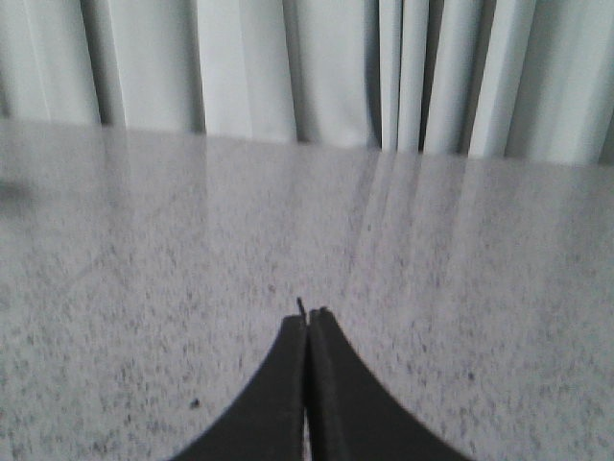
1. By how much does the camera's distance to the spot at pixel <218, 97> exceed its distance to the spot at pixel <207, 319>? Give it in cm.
38.5
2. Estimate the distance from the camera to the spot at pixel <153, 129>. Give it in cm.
67.8
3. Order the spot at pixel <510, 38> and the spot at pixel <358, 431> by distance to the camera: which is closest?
spot at pixel <358, 431>
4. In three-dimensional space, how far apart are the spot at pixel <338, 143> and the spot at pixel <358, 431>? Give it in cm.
63.7
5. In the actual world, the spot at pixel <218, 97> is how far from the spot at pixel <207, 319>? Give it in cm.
45.2
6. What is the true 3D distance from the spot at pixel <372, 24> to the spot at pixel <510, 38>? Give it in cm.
16.9
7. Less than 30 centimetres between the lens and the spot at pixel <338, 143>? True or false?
false
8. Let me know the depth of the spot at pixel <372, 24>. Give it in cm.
61.1
